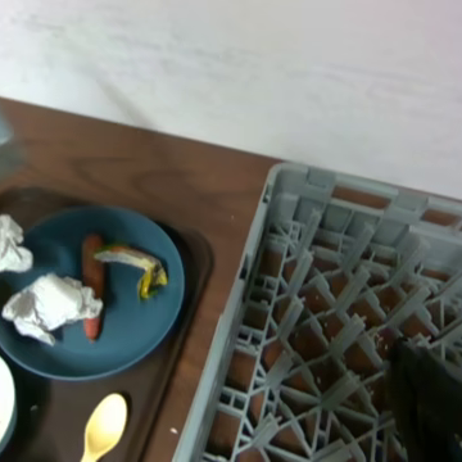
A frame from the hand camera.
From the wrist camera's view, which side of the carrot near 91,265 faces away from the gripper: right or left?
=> left
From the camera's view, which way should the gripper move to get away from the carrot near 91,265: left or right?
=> right
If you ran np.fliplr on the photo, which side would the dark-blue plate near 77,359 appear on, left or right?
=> right
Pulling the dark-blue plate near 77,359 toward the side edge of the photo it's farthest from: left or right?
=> right
